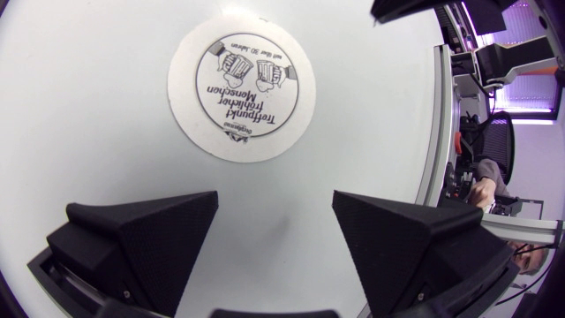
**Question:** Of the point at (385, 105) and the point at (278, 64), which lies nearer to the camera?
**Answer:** The point at (278, 64).

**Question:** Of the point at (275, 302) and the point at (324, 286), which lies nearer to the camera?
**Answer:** The point at (275, 302).

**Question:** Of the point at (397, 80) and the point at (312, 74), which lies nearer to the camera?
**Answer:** The point at (312, 74).

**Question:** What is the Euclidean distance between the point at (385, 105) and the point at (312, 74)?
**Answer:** 0.102 m.

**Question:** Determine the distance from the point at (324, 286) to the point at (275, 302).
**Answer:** 0.056 m.

